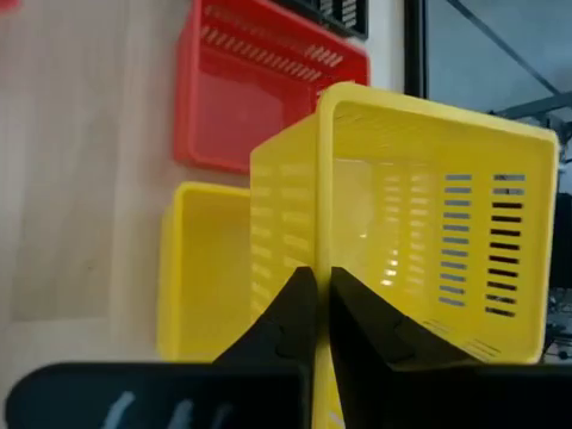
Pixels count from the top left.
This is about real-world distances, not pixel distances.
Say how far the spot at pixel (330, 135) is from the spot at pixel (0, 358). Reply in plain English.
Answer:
It's about 0.200 m.
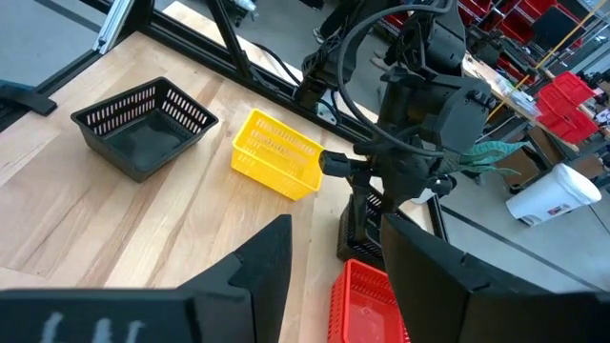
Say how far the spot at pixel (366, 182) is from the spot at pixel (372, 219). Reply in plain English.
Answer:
It's about 0.147 m.
